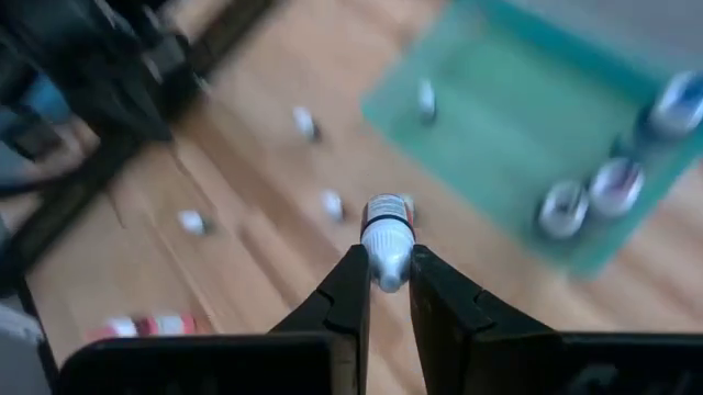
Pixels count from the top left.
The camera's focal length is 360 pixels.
depth of the small white-capped bottle @ (x=385, y=233)
[cm] Answer: approximately 10.7 cm
depth from camera for the point at (x=413, y=149)
[cm] Answer: approximately 39.7 cm
Which lies at a shorter distance from the camera: the point at (x=428, y=328) or the point at (x=671, y=235)? Answer: the point at (x=428, y=328)
Say the depth of the point at (x=549, y=266). [cm] Answer: approximately 32.4 cm
Find the depth of the point at (x=618, y=213). [cm] Answer: approximately 30.9 cm
How far from the camera would you say the point at (x=127, y=116) is in cm? Answer: approximately 32.3 cm
Range to the point at (x=627, y=326) in cm? Answer: approximately 29.4 cm
For the log: distance between the point at (x=627, y=326) and the small white-capped bottle @ (x=385, y=233) in cm? Answer: approximately 30.3 cm
